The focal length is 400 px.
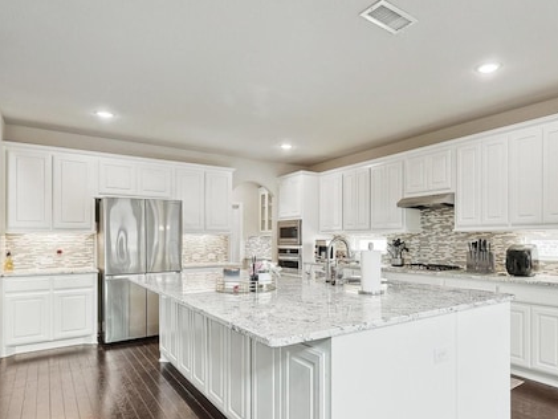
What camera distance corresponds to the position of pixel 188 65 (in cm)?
348

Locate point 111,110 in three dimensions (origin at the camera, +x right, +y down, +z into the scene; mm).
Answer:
(-1759, -1045, 4723)

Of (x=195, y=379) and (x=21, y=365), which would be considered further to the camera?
(x=21, y=365)

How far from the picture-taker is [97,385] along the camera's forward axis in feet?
12.2

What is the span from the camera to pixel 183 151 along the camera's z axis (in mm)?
6549

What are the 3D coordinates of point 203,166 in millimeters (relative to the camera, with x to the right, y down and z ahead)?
(-1069, -614, 6184)

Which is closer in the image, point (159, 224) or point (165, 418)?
point (165, 418)

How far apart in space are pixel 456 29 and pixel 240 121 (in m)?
2.80

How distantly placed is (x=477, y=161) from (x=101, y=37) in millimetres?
3578

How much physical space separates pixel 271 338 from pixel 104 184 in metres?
4.63

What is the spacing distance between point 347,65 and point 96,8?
176 centimetres

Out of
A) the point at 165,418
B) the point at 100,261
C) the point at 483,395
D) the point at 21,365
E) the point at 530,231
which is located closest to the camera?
the point at 483,395

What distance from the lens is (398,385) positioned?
1.93 m

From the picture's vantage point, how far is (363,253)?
269 cm

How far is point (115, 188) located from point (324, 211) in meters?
3.02

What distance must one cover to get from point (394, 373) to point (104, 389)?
2758mm

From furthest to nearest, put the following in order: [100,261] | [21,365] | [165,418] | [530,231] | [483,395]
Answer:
[100,261], [21,365], [530,231], [165,418], [483,395]

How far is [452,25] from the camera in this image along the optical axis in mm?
2611

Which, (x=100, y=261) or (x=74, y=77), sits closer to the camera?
(x=74, y=77)

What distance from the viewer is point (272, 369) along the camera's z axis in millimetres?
2131

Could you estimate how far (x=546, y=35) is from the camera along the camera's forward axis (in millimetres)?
2624

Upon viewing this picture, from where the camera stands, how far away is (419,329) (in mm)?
2030

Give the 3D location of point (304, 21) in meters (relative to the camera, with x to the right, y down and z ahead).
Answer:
(0.18, -1.21, 2.72)
